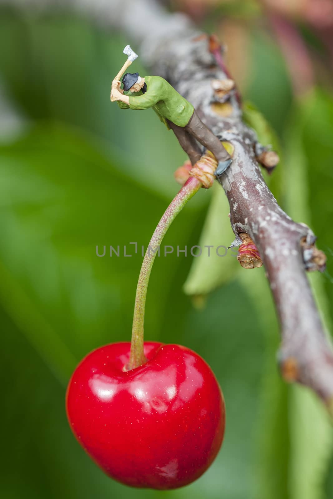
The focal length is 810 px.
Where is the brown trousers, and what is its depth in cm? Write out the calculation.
Position in the image: (201, 138)
Edges: (167, 119), (228, 158)
Size in the image = sqrt((228 - 167)^2 + (158 - 119)^2) = 72 px
Actual size: about 1.0 cm
Depth = focal length * actual size / size in the image = 810 * 1.0 / 72 = 11.2 cm
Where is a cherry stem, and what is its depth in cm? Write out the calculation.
Position in the image: (148, 266)
Edges: (129, 368), (190, 176)
Size in the image = sqrt((190 - 129)^2 + (368 - 176)^2) = 201 px
Actual size: about 3.0 cm
Depth = focal length * actual size / size in the image = 810 * 3.0 / 201 = 12.1 cm
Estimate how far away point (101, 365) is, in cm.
13.6
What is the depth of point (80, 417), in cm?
13.4
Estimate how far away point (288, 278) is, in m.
0.098
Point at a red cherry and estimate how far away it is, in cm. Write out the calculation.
Position in the image: (147, 414)
Edges: (69, 381), (220, 444)
Size in the image = sqrt((220 - 69)^2 + (444 - 381)^2) = 164 px
Actual size: about 2.7 cm
Depth = focal length * actual size / size in the image = 810 * 2.7 / 164 = 13.3 cm
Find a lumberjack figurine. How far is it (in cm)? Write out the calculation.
Position in the image: (168, 112)
Edges: (119, 71), (229, 164)
Size in the image = sqrt((229 - 119)^2 + (164 - 71)^2) = 144 px
Actual size: about 2.0 cm
Depth = focal length * actual size / size in the image = 810 * 2.0 / 144 = 11.2 cm
